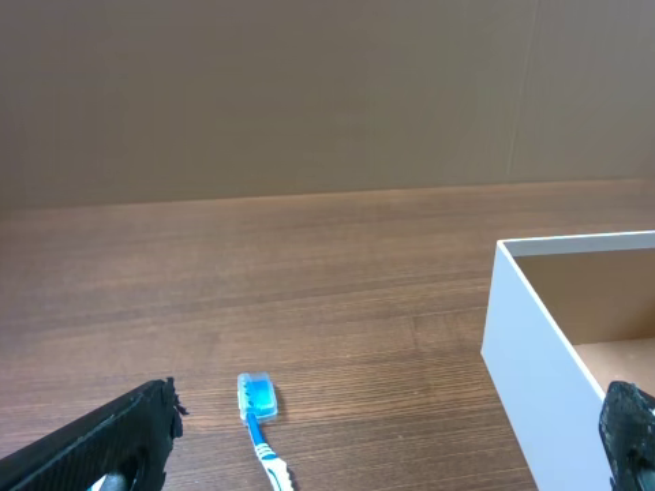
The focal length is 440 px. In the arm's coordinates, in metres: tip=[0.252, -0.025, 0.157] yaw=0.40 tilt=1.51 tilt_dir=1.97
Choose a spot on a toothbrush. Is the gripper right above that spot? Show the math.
Toothbrush: at (258, 403)
Spot straight below the gripper: below the image
Offset right in the image ≈ -0.083 m
Offset up in the image ≈ 0.134 m
Image right, in the arm's axes = (cos(yaw), sin(yaw)) = (cos(0.40), sin(0.40)) = (0.921, 0.389)
Image up, in the arm's axes = (-sin(yaw), cos(yaw)) = (-0.389, 0.921)
Move = offset right × image right + offset up × image up = -0.083 × (0.921, 0.389) + 0.134 × (-0.389, 0.921) = (-0.129, 0.091) m
Goal = tip + move = (0.252, -0.025) + (-0.129, 0.091) = (0.123, 0.066) m
Distance to move = √((-0.129)² + 0.091²) = 0.158 m
Lined up (within 0.02 m)? 0.158 ≥ 0.02, so no
